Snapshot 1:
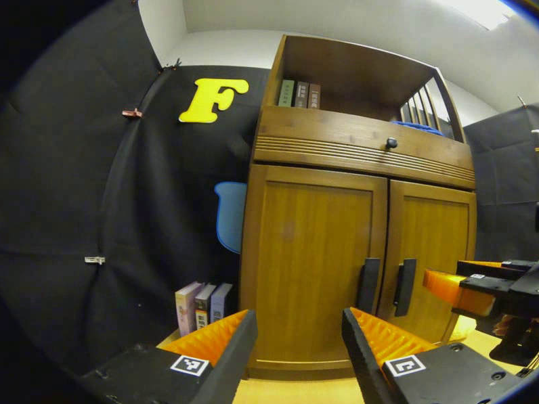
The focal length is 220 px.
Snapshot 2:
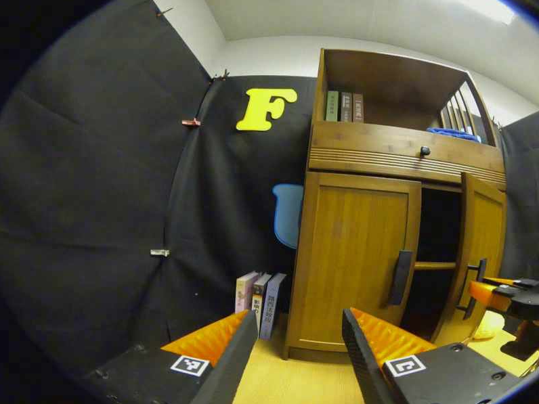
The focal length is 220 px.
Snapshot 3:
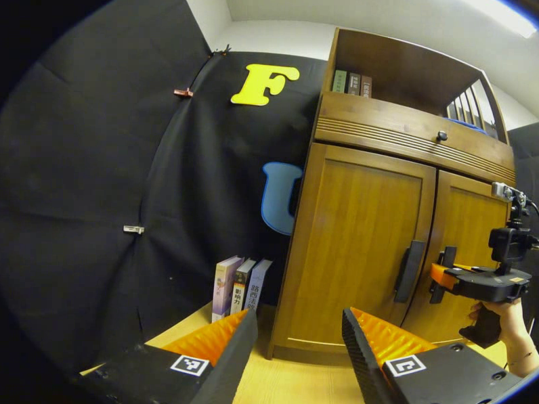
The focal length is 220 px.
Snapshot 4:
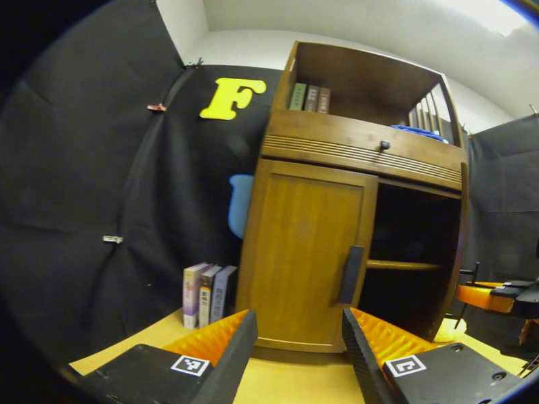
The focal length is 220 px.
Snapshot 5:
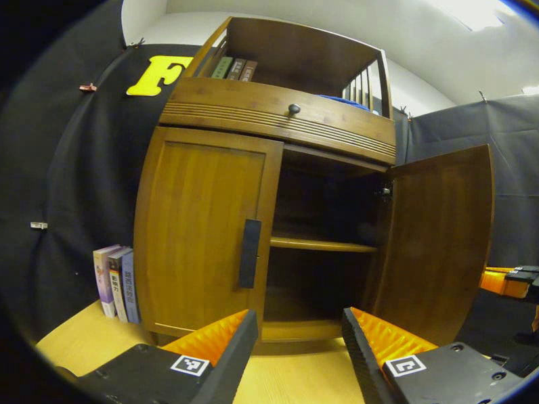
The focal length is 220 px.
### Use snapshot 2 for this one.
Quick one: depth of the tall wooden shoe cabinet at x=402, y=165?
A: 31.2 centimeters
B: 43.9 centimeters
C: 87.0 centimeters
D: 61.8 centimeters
B: 43.9 centimeters

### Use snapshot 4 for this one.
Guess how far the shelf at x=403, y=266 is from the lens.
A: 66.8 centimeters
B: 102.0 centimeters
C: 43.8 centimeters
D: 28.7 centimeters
C: 43.8 centimeters

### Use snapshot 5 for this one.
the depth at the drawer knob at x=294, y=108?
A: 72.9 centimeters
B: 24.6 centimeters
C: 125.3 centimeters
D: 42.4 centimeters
D: 42.4 centimeters

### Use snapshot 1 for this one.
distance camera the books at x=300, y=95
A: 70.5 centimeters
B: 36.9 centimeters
A: 70.5 centimeters

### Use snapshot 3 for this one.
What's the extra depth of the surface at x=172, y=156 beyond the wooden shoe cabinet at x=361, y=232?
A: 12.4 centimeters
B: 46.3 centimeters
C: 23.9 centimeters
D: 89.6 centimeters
B: 46.3 centimeters

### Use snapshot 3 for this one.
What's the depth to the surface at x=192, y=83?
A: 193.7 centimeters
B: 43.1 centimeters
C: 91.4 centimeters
C: 91.4 centimeters

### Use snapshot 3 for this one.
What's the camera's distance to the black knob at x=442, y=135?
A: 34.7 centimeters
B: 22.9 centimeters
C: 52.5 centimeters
A: 34.7 centimeters

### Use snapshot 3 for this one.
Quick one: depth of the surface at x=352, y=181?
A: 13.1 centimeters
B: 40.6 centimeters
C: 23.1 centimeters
B: 40.6 centimeters

